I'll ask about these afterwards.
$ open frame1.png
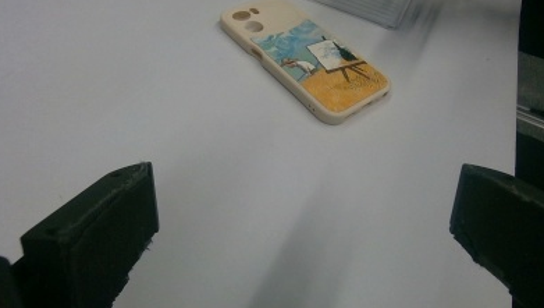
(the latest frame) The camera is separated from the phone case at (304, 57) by 0.267 m.
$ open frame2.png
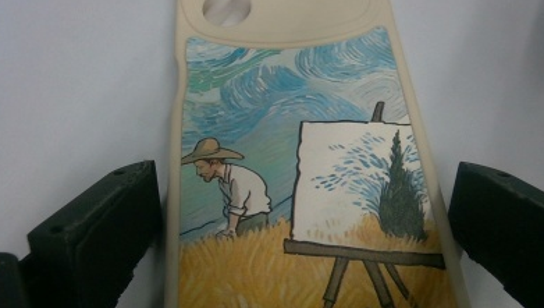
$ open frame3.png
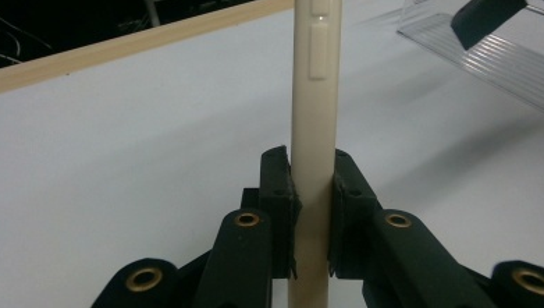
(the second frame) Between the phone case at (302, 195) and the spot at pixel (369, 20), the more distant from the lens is the spot at pixel (369, 20).
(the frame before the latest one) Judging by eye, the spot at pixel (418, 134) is 0.094 m from the camera.
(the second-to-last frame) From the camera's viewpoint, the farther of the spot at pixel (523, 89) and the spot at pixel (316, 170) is the spot at pixel (523, 89).
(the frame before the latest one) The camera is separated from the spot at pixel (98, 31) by 0.125 m.
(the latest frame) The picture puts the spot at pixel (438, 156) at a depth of 0.235 m.
